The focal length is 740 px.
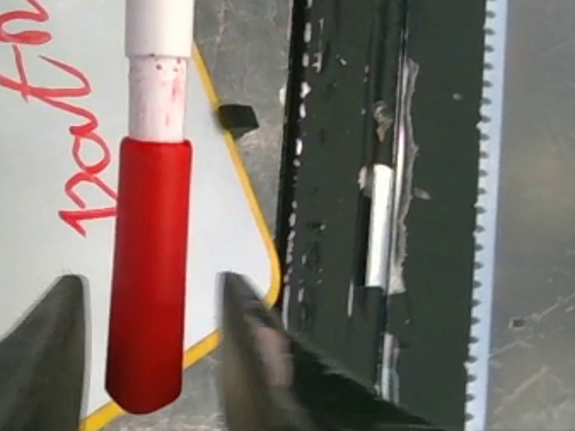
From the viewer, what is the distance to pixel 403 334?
1.423ft

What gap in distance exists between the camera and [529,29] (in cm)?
48.0

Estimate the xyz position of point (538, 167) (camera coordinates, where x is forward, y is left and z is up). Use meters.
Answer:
(0.475, -0.148, 0.029)

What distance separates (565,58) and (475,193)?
0.108 meters

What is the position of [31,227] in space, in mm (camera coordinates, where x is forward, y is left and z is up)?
(252, 91, -4)

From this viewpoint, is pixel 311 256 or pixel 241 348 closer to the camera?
pixel 241 348

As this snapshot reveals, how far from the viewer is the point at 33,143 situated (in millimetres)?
264

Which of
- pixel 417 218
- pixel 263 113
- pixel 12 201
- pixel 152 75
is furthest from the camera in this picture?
pixel 417 218

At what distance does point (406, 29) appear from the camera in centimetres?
44.9

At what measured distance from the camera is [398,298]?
43.4 centimetres

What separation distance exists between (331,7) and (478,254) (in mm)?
167

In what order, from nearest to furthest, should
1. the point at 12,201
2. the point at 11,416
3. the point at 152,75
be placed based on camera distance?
1. the point at 11,416
2. the point at 152,75
3. the point at 12,201

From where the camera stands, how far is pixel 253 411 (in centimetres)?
8.8

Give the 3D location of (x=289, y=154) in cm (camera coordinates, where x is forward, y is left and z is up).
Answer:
(42.7, 0.1, 3.5)

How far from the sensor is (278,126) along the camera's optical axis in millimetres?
418

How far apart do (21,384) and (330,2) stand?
379 mm

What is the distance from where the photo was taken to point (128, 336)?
0.108 metres

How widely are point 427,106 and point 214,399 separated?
20.9cm

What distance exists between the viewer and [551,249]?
18.67 inches

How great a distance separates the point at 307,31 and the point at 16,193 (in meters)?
0.230

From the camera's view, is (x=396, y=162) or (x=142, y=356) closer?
(x=142, y=356)

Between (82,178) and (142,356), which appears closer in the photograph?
(142,356)

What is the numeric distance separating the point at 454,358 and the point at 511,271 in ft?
0.207
